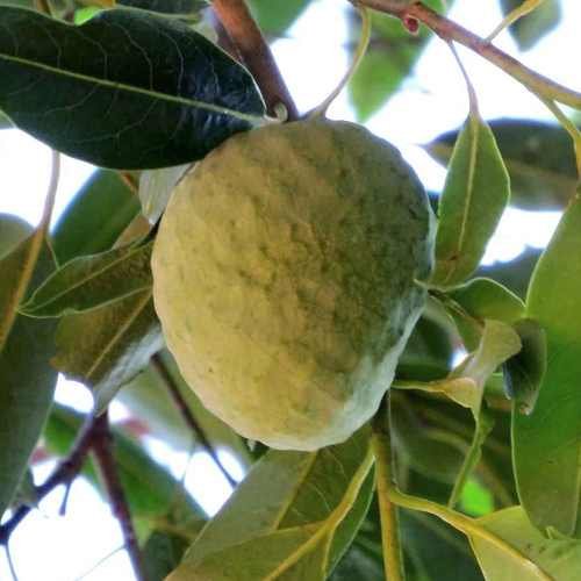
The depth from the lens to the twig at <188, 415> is 28.6 inches.
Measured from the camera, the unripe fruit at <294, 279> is 19.2 inches away.
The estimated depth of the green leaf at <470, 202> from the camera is 20.8 inches.
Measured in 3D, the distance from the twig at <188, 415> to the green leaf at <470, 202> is 8.9 inches.
